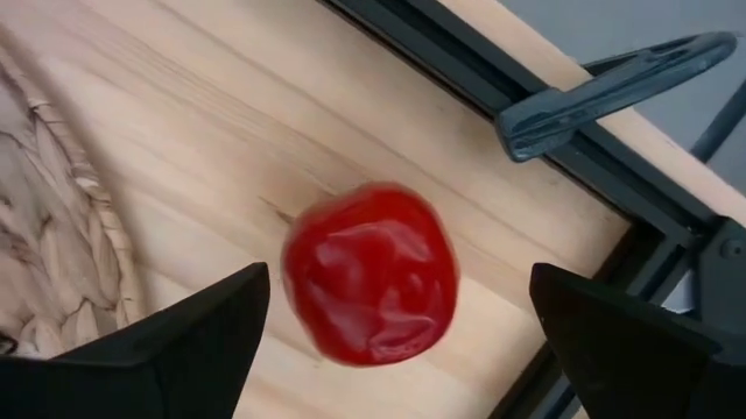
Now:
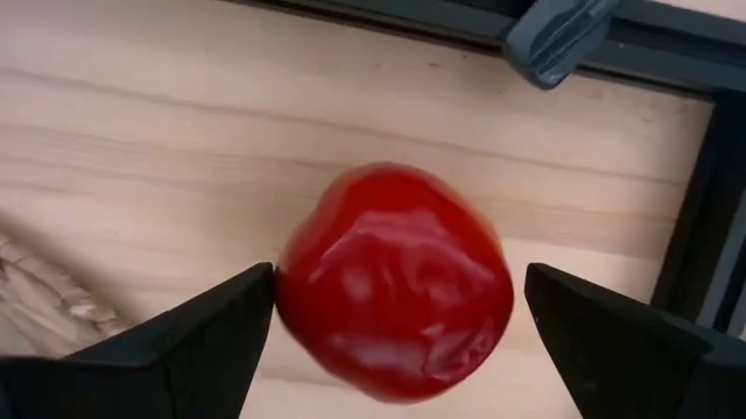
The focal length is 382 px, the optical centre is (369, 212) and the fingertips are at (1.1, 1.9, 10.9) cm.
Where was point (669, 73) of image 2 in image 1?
[605, 188]
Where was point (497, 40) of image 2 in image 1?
[493, 111]
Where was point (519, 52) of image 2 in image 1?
[505, 127]
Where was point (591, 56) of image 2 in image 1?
[554, 151]
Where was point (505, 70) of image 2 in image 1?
[491, 135]
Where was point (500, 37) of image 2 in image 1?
[496, 111]
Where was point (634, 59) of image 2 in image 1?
[583, 167]
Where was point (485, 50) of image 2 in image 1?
[482, 113]
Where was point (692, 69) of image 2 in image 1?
[621, 191]
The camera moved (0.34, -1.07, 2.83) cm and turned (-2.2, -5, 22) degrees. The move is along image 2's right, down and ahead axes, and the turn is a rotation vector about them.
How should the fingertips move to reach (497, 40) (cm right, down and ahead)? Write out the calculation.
Same point in image 1: (493, 111)
Lens distortion: small
Corrected for the turn = (493, 111) rotated by (2.2, 5, -22) degrees = (480, 45)
Parallax in x = 480 - 497 = -17 px
Pixels from centre = 480 - 369 = 111 px
Depth = (focal length * move right - pixels from centre * move ahead) / parallax = (382 * 0.34 - 111 * 2.83) / (-17) = (129.88 - 314.13) / (-17) = -184.25 / (-17) = 10.8 cm
Right of the camera = (x - centre x) * depth / focal length = (497 - 369) * 10.8 / 382 = 3.6 cm
Down from the camera = (y - centre y) * depth / focal length = (40 - 212) * 10.8 / 382 = -4.9 cm
Offset = (right, down, depth) - fingertips = (3.6, -4.9, 10.8) - (1.1, 1.9, 10.9) = (2.5, -6.8, -0.1) cm
Between the fingers? no
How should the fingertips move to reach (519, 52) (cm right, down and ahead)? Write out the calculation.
Same point in image 1: (505, 127)
Lens distortion: small
Corrected for the turn = (505, 127) rotated by (2.2, 5, -22) degrees = (498, 55)
Parallax in x = 498 - 519 = -21 px
Pixels from centre = 498 - 369 = 129 px
Depth = (focal length * move right - pixels from centre * move ahead) / parallax = (382 * 0.34 - 129 * 2.83) / (-21) = (129.88 - 365.07) / (-21) = -235.19 / (-21) = 11.2 cm
Right of the camera = (x - centre x) * depth / focal length = (519 - 369) * 11.2 / 382 = 4.4 cm
Down from the camera = (y - centre y) * depth / focal length = (52 - 212) * 11.2 / 382 = -4.7 cm
Offset = (right, down, depth) - fingertips = (4.4, -4.7, 11.2) - (1.1, 1.9, 10.9) = (3.3, -6.6, 0.3) cm
Between the fingers? no
